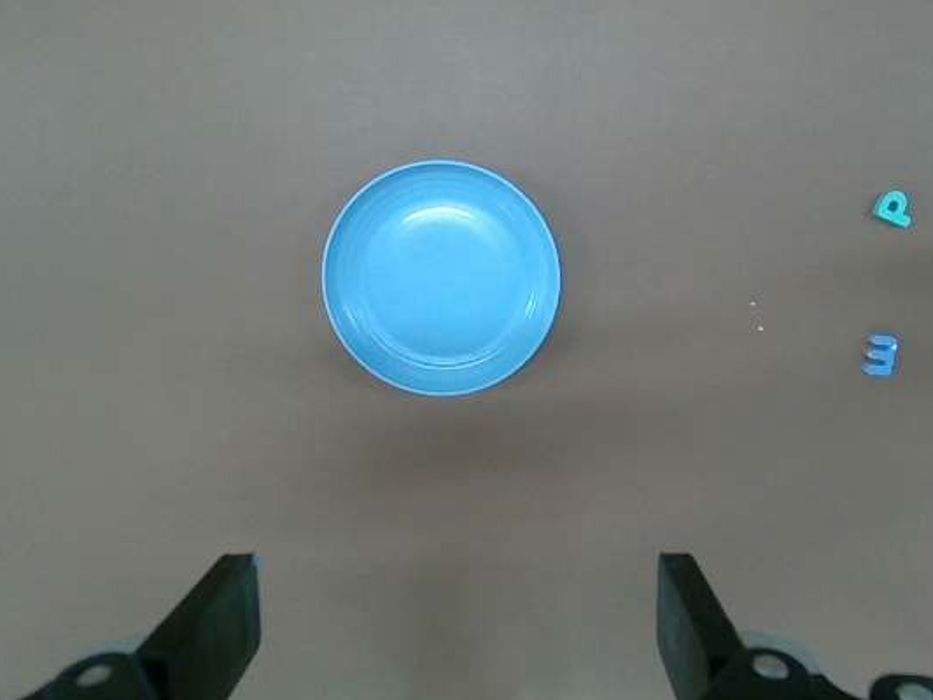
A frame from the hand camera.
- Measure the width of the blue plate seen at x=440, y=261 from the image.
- 19.7 centimeters.
